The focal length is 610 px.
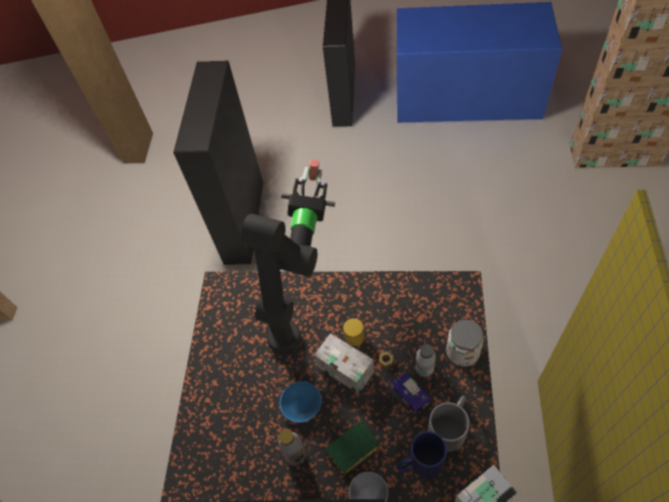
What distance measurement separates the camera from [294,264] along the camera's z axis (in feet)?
4.215

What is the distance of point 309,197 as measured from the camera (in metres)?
1.370

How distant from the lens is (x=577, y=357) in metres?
1.749

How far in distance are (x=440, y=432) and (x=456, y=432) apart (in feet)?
0.117

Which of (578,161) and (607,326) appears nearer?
(607,326)

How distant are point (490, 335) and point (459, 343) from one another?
1.037 meters

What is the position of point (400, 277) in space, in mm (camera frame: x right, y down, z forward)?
(175, 70, 1615)

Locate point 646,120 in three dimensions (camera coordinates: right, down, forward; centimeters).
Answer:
(129.0, -54.1, 251.1)

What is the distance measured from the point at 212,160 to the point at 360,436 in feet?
3.691

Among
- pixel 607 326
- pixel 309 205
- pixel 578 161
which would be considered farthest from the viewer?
pixel 578 161

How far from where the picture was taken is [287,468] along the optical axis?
136.9 cm

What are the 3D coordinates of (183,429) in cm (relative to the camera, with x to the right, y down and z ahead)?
(-35.6, 42.1, 143.9)

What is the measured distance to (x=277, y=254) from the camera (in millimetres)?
1254

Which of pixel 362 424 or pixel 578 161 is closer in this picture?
pixel 362 424

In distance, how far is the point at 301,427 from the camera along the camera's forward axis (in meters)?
1.417

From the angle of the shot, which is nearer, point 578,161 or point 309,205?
point 309,205

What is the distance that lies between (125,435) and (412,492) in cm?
135.4

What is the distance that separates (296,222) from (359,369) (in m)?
0.371

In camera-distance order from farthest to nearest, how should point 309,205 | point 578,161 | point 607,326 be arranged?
point 578,161
point 607,326
point 309,205

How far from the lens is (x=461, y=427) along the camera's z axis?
138.1 cm

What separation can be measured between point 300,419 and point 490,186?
67.25 inches

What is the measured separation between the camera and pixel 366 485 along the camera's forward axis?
4.366 feet

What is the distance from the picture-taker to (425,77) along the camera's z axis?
9.114 ft
